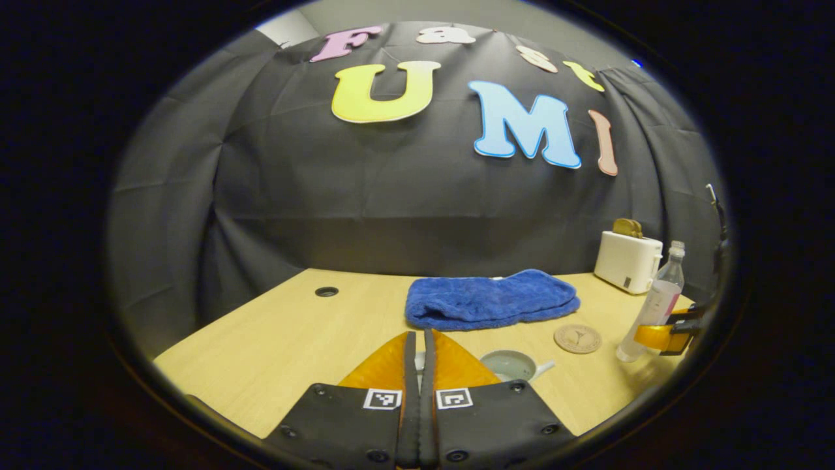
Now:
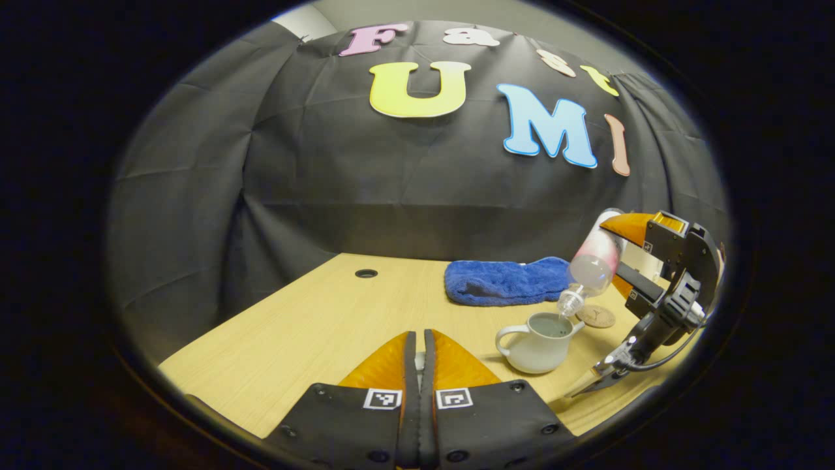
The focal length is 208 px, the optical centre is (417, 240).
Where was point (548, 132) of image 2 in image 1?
[525, 130]
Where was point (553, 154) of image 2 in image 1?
[531, 155]
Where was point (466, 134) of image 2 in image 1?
[433, 138]
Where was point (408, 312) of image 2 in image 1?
[359, 336]
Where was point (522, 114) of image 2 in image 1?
[495, 112]
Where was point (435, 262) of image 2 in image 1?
[403, 278]
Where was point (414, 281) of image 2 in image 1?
[374, 301]
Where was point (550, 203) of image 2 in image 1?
[529, 210]
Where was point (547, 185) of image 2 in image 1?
[524, 189]
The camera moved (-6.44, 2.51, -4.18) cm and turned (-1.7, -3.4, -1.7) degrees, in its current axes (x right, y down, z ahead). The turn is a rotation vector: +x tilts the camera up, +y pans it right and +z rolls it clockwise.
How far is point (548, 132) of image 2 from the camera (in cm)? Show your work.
In image 1: (525, 130)
Lens distortion: too large to triangulate
Depth by eye ~ 50.4 cm
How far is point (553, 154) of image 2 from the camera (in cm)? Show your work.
In image 1: (531, 155)
Lens distortion: too large to triangulate
Depth by eye ~ 52.1 cm
